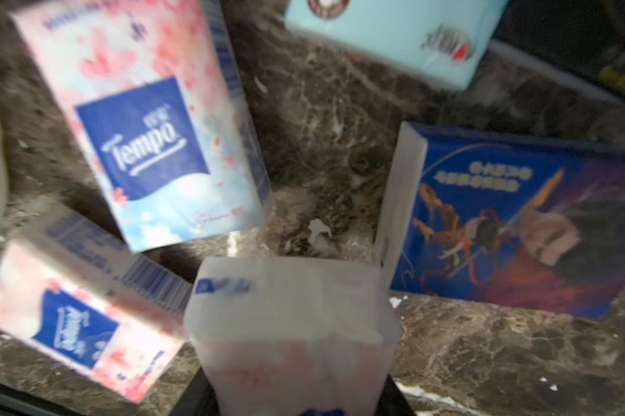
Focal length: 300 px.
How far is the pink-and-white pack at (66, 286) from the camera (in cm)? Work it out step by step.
Physical span ≈ 7.2 cm
Edges: (3, 252), (179, 348)
Span in pixels = √((179 - 3)² + (348 - 252)²) = 200 px
Depth = focal length · physical span / span in pixels = 300 · 7.2 / 200 = 10.8 cm
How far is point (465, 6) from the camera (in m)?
0.07
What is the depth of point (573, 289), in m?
0.10
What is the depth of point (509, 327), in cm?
13.8
